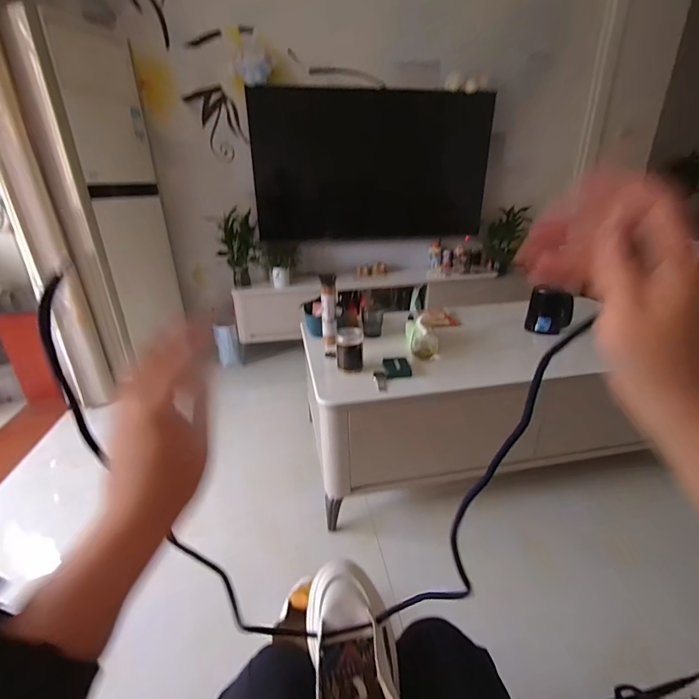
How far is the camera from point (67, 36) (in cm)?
150.8

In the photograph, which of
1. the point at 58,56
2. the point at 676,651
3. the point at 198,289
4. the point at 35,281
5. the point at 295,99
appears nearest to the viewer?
the point at 676,651

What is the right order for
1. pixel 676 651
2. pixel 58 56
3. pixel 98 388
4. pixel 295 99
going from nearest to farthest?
pixel 676 651 → pixel 58 56 → pixel 98 388 → pixel 295 99

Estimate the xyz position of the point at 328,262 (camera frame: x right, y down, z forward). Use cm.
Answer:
(-14.4, -59.2, 257.2)

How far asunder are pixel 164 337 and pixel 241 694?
2042 mm

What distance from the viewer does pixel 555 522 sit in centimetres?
123.2

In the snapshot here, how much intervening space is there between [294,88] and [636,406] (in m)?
2.433

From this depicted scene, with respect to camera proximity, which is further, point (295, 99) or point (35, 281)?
point (295, 99)

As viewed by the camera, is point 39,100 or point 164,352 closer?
point 39,100

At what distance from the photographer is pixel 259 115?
6.930 feet

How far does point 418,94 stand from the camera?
2.277m

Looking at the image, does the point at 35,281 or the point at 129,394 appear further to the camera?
the point at 129,394

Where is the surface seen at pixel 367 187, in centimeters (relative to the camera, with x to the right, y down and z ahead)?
(12.8, -112.6, 263.6)

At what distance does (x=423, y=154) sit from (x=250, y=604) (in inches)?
102.41

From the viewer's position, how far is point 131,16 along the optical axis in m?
1.883

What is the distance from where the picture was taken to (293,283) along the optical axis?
2.438 m

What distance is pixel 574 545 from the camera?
119.7cm

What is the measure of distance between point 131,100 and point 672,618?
2792mm

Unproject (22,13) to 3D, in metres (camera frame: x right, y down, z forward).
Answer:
(-1.206, -1.241, 1.396)

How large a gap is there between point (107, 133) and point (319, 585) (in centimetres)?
206.5

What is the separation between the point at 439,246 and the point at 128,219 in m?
1.978

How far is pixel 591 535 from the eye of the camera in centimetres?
116.6

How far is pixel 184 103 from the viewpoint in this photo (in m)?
2.088
